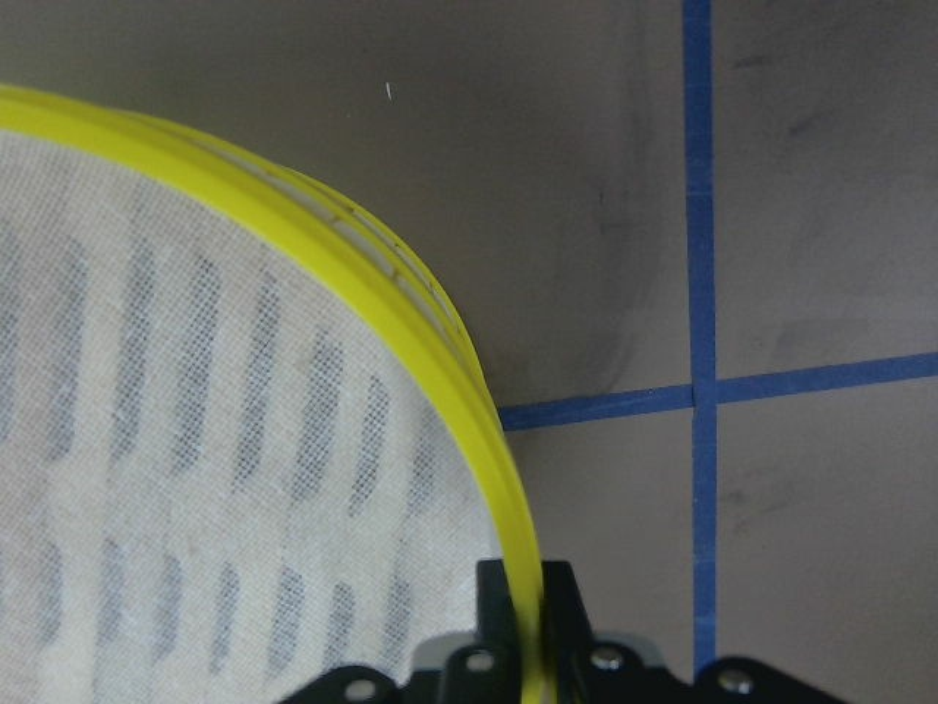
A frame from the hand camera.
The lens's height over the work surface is 24.3 cm.
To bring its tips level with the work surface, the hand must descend 10.5 cm.
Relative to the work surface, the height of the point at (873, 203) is 0.0 cm.
